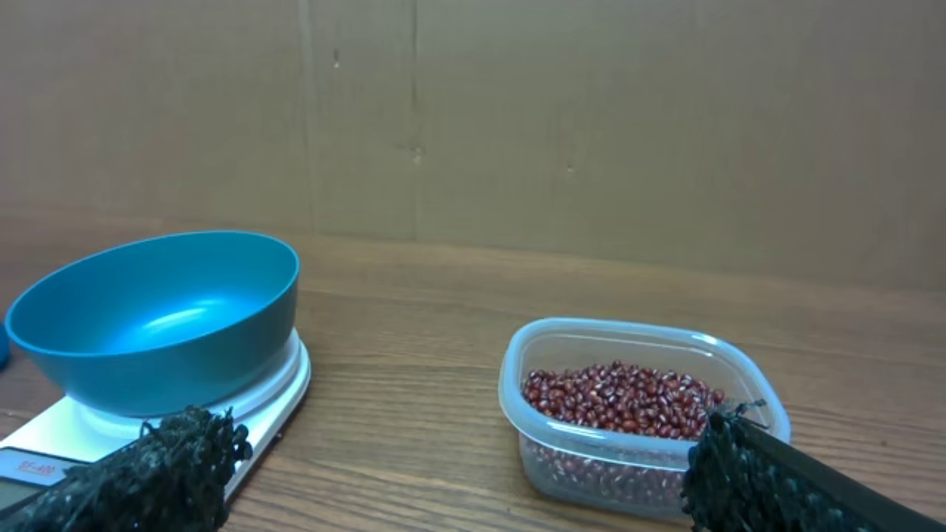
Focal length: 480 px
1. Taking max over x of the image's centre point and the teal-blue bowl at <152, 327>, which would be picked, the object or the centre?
The centre
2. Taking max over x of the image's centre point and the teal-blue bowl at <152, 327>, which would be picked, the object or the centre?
The centre
